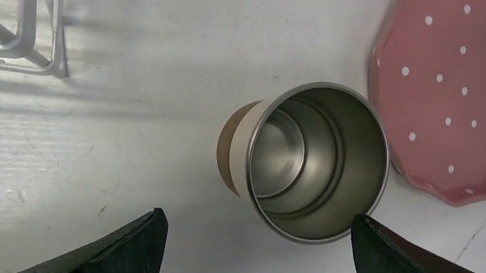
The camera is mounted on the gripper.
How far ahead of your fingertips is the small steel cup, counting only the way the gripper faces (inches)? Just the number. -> 3.7
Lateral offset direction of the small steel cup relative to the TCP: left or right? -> right
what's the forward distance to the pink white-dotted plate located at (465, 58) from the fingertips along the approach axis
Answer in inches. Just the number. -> 7.2
